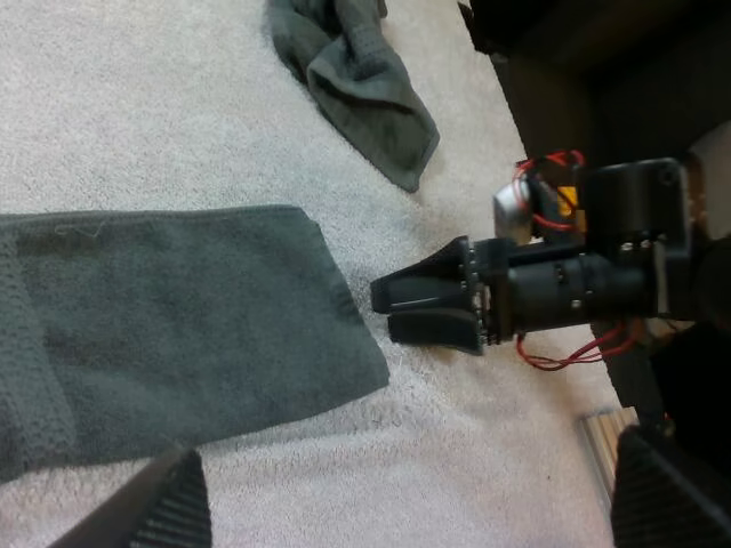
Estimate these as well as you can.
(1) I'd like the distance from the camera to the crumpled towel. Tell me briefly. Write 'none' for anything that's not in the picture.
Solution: 20.9 inches or so.
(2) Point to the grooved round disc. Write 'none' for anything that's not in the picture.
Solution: none
